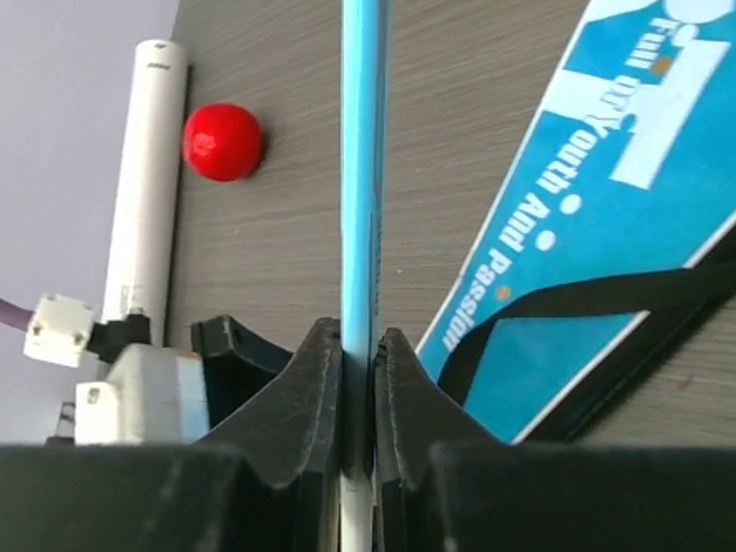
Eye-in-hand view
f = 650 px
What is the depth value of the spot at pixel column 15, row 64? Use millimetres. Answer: 828 millimetres
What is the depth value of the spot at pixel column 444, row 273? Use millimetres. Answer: 452 millimetres
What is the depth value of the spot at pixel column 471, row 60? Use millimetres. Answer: 476 millimetres
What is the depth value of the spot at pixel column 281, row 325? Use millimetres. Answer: 571 millimetres
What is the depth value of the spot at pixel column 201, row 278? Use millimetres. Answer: 688 millimetres
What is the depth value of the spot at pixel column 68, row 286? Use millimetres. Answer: 877 millimetres
